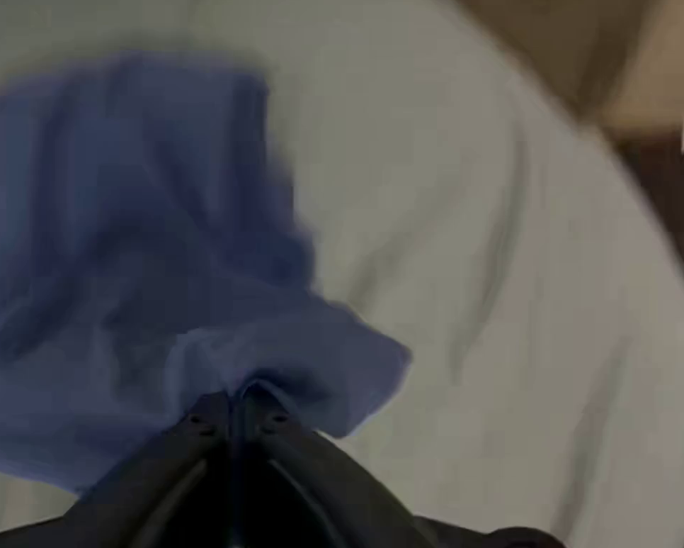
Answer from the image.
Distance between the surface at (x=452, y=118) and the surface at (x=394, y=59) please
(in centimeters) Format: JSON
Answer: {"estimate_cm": 7.1}
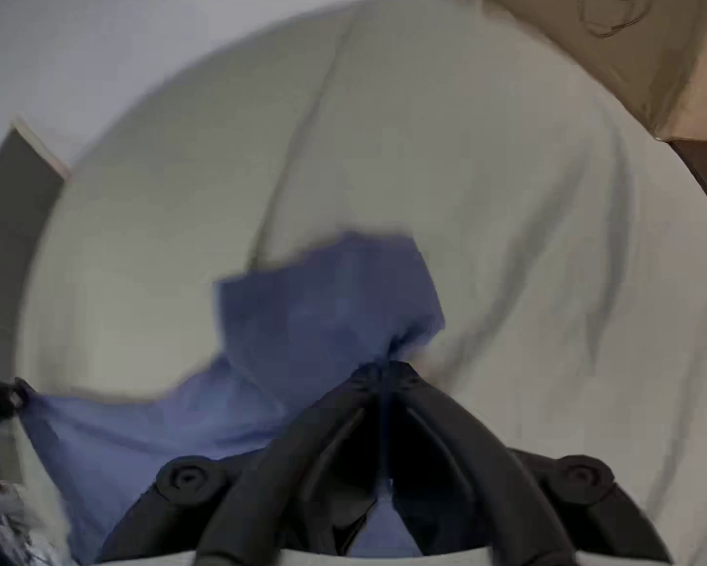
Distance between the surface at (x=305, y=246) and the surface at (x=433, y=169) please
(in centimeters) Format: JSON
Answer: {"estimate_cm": 10.7}
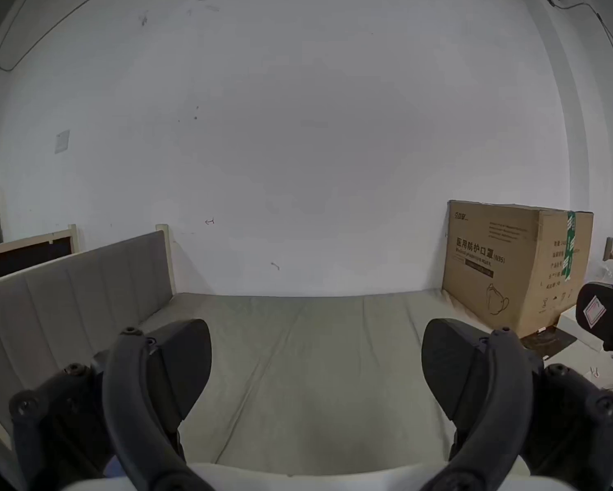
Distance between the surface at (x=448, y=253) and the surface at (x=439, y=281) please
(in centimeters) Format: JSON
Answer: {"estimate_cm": 17.5}
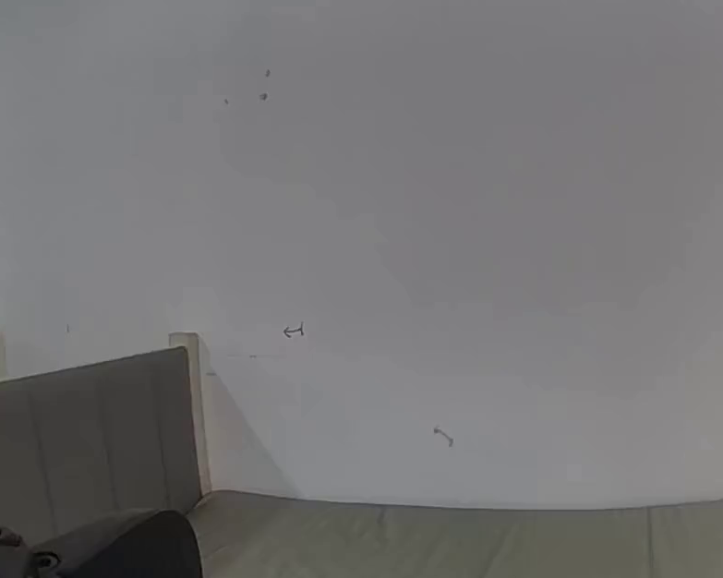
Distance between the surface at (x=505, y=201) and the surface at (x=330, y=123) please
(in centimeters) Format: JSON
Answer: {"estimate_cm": 43.1}
